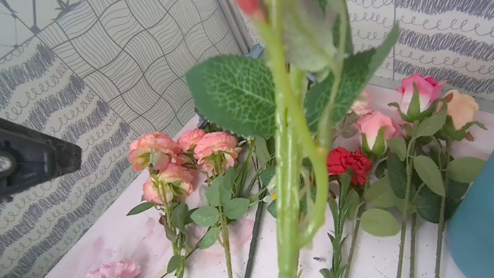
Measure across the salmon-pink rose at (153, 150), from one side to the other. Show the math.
True size ~ 5.4 cm
Edges: (153, 132), (154, 168)
Size in pixels = sqrt((154 - 153)**2 + (168 - 132)**2) = 36 px
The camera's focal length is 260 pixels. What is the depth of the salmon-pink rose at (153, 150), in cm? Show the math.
Distance = focal length * true size / size in pixels = 260 * 5.4 / 36 = 39.0 cm
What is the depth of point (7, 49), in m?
0.385
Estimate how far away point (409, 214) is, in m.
0.331
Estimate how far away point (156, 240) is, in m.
0.433
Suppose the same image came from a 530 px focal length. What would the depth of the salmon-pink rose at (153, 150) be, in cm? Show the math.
Distance = focal length * true size / size in pixels = 530 * 5.4 / 36 = 79.5 cm
